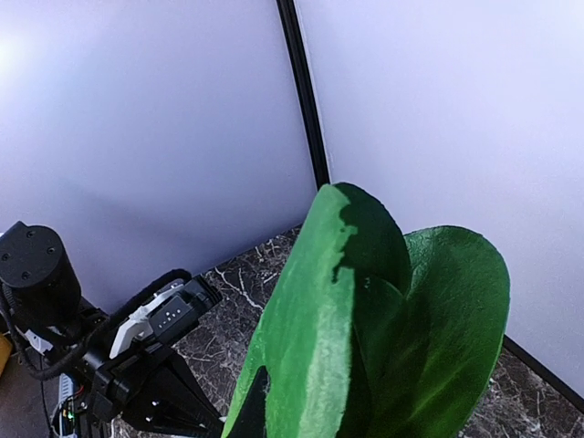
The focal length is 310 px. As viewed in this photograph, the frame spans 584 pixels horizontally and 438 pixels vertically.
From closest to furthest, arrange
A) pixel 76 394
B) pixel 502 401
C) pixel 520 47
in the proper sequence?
pixel 520 47 → pixel 502 401 → pixel 76 394

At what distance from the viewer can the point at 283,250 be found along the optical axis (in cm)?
78.3

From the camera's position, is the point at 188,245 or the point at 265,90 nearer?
the point at 265,90

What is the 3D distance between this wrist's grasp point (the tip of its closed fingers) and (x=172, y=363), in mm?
167

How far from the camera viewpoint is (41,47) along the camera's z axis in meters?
0.428

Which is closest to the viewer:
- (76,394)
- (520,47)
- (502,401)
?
(520,47)

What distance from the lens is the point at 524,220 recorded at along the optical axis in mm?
363

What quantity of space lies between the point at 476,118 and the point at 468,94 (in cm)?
3.6

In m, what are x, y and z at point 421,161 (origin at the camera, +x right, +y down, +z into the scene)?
(0.250, -0.105, 0.525)

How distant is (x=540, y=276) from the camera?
359 mm

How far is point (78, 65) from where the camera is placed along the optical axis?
0.486 metres

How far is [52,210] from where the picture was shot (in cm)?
57.6

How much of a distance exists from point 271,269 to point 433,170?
1.404 ft

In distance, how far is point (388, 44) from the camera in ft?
1.506

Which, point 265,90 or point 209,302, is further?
point 265,90

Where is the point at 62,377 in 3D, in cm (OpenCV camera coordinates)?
(-52.7, 37.5, 55.0)

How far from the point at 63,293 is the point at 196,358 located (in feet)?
1.439

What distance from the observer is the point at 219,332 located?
61.1 cm

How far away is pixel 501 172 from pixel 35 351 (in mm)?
1130

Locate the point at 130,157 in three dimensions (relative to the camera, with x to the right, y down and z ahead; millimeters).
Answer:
(-339, -138, 626)

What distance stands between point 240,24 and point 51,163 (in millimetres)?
520

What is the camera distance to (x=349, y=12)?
0.494 metres

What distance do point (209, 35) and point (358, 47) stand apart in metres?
0.321

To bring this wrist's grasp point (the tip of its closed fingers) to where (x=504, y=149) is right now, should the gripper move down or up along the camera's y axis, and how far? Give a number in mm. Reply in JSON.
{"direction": "up", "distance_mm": 150}

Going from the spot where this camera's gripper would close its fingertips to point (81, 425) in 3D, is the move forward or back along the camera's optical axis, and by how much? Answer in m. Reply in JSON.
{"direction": "back", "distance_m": 0.040}

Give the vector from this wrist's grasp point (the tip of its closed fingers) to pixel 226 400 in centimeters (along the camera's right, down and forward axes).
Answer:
(-10.0, 26.3, 38.4)

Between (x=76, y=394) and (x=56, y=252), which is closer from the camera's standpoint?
(x=56, y=252)
